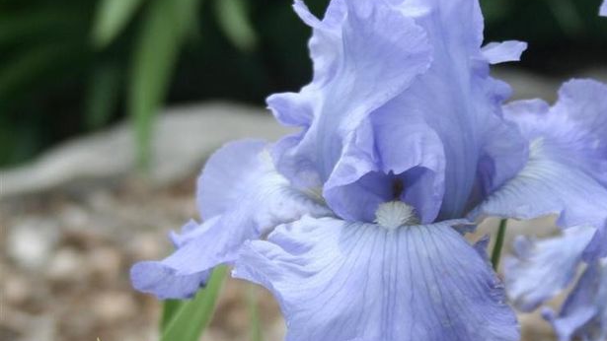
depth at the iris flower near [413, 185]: 52.0 centimeters.
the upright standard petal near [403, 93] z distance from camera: 51.7 centimeters.
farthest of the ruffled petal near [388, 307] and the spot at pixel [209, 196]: The spot at pixel [209, 196].
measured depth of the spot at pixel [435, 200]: 51.3 centimeters.
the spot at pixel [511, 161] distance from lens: 52.6 centimeters.
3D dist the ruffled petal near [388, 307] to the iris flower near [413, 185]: 4.9 centimeters.
